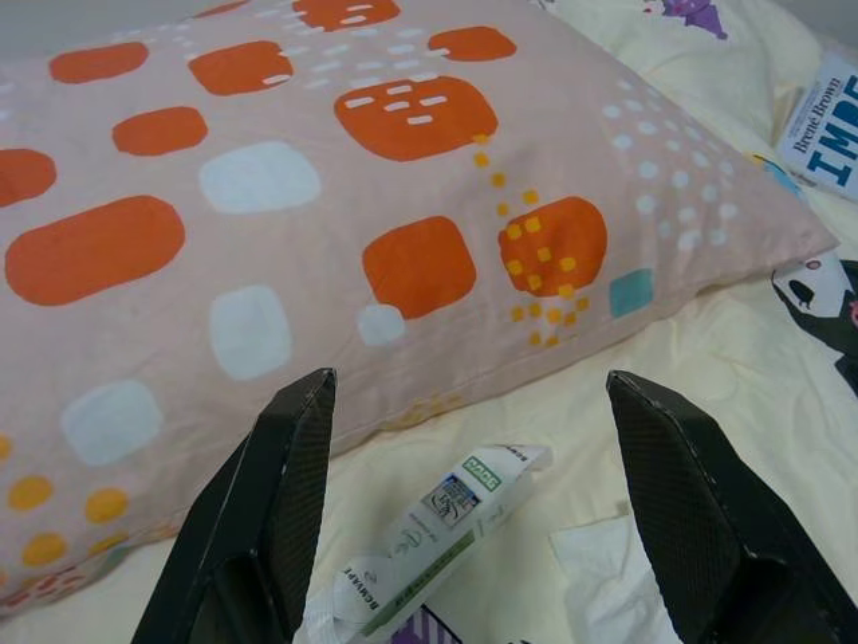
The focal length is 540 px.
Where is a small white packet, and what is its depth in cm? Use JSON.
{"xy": [429, 515], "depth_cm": 28.9}
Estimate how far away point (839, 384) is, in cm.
37.1
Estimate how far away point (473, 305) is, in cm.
30.4
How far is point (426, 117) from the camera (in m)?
0.321
